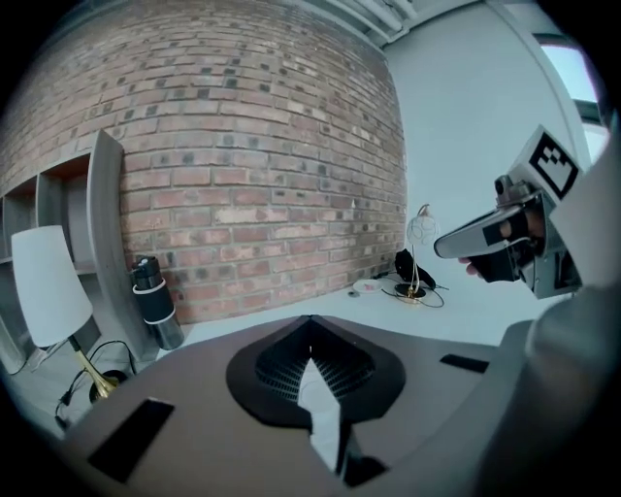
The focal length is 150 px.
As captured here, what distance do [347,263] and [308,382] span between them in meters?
0.51

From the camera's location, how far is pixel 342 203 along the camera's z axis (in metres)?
0.60

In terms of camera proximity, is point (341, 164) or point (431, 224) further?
point (341, 164)

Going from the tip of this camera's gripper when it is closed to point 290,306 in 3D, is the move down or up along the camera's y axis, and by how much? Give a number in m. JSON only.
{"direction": "down", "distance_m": 0.181}

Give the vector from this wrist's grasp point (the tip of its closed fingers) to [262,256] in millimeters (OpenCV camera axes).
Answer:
(-166, -19, 363)

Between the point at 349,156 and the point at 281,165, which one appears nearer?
the point at 281,165

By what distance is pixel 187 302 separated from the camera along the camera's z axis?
1.212 ft

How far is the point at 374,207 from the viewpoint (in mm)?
705

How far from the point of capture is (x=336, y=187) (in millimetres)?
570

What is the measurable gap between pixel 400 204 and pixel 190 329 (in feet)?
3.94

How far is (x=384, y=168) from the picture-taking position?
27.85 inches

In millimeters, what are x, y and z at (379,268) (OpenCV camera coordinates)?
(416, 131, 820)

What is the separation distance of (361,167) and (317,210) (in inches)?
12.80

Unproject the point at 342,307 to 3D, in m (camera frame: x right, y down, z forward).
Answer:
(0.124, 0.237, 0.540)

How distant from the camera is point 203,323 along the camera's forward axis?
39.5cm

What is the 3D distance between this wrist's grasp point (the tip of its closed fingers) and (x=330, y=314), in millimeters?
440

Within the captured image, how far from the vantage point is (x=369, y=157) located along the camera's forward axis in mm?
637

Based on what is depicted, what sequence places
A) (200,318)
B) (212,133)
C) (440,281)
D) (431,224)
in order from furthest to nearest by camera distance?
1. (440,281)
2. (431,224)
3. (200,318)
4. (212,133)

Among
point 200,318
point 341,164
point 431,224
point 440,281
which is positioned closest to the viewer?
point 200,318

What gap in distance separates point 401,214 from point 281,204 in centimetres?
79.0

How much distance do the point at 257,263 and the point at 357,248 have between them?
46.4 cm

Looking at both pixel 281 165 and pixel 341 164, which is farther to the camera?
pixel 341 164

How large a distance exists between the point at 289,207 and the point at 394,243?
2.361 feet

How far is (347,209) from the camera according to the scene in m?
0.62

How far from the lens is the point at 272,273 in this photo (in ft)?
1.64

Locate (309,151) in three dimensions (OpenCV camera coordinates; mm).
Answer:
(-4, -349, 485)

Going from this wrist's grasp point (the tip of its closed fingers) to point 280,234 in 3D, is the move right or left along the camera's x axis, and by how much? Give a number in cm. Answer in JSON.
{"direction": "left", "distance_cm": 10.7}
